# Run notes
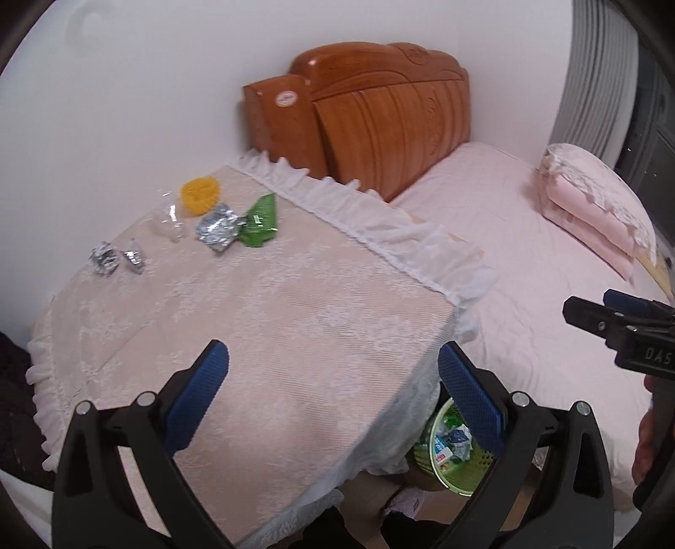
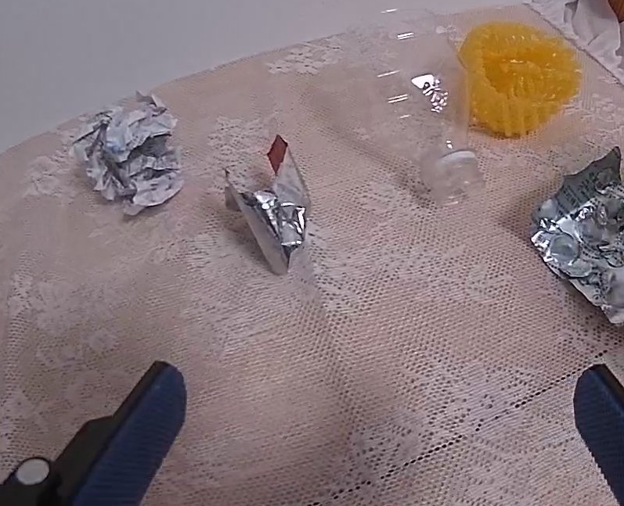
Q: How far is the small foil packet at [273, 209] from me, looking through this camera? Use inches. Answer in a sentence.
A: Its depth is about 8.4 in.
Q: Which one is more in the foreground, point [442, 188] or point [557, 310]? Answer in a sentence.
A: Point [557, 310] is closer to the camera.
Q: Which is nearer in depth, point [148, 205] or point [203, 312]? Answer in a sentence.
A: That's point [203, 312].
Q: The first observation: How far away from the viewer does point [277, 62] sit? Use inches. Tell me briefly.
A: Roughly 18.8 in.
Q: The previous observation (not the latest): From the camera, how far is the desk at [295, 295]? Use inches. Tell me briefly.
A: Around 12.3 in.
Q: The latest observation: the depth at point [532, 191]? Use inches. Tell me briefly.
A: Estimated at 9.9 in.
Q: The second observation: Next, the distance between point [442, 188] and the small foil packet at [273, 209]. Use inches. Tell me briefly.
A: Estimated: 3.8 in.
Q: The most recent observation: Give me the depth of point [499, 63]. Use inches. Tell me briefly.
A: 10.1 in.
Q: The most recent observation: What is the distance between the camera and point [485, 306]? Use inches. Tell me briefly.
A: Close to 8.5 in.
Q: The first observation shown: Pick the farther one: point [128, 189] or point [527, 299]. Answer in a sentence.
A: That's point [527, 299].
